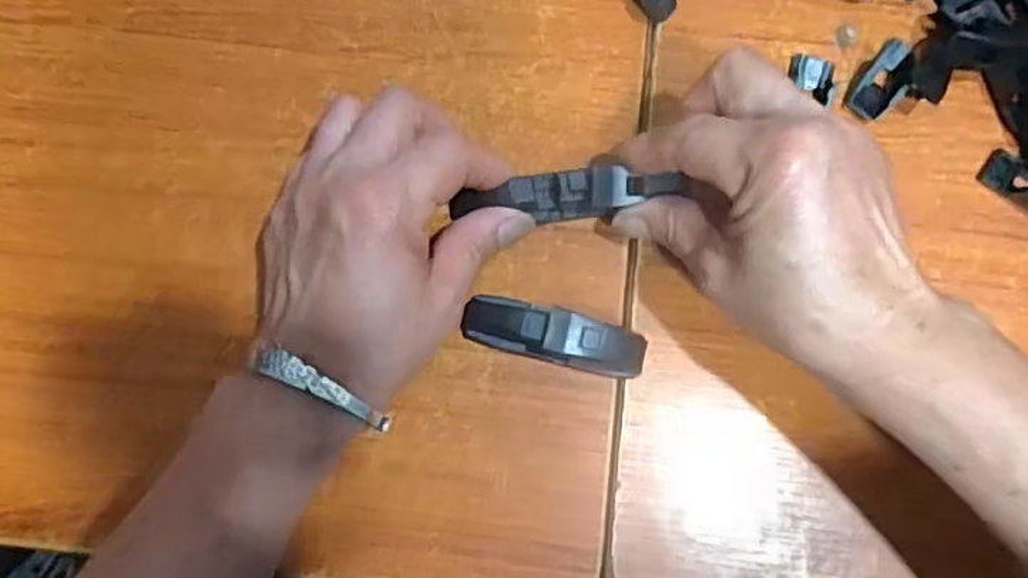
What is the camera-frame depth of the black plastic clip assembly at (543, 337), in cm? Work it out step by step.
Opposite edges: (463, 312), (644, 357)
Real size across the view ≈ 7.7 cm
Size in pixels = √((644 − 463)² + (357 − 312)²) = 187 px
Focal length ≈ 810 px
Distance = focal length × real size ÷ size in pixels = 810 × 7.7 ÷ 187 = 33.4 cm
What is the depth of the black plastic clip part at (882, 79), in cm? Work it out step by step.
Opposite edges: (912, 46), (854, 114)
Real size across the view ≈ 4.0 cm
Size in pixels = √((912 − 854)² + (114 − 46)²) = 89 px
Distance = focal length × real size ÷ size in pixels = 810 × 4.0 ÷ 89 = 36.4 cm
